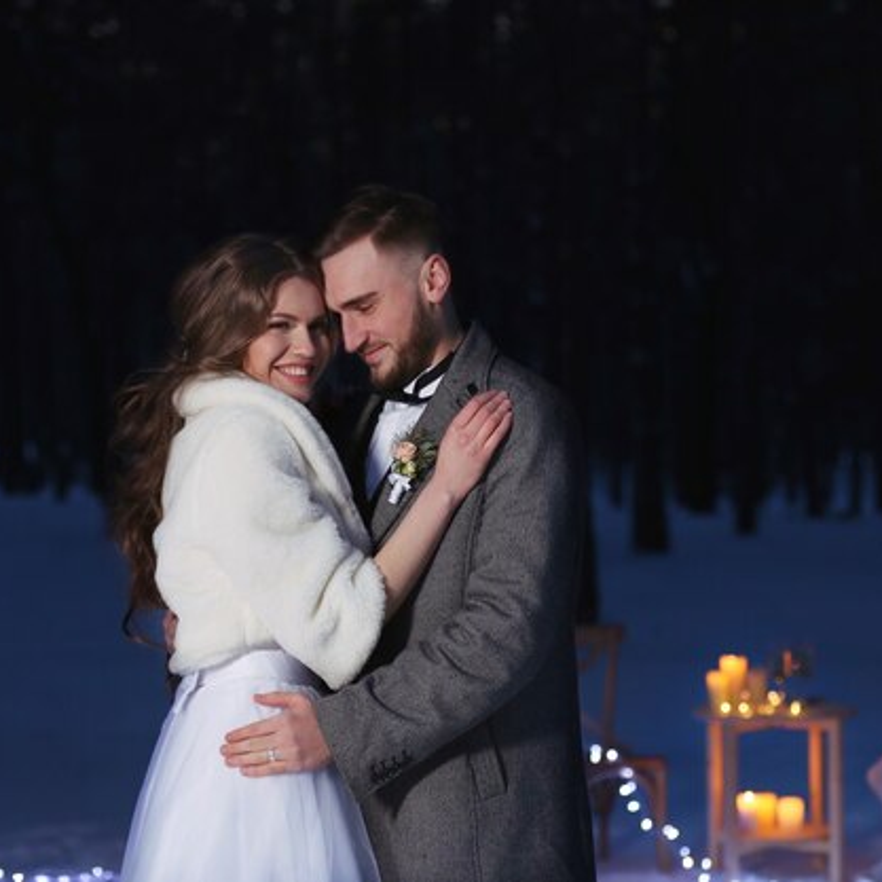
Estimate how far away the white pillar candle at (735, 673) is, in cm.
882.0
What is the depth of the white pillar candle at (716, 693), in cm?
882.8
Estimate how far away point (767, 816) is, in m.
8.734
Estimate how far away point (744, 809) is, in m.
8.719
